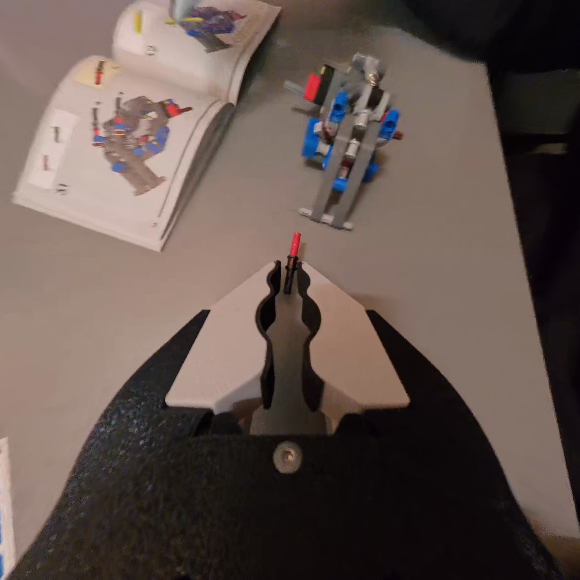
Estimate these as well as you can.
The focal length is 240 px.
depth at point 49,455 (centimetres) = 13.0
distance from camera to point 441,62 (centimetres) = 23.5
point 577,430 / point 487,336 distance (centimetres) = 8.2
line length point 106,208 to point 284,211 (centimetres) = 12.2
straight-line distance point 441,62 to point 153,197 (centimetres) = 29.4
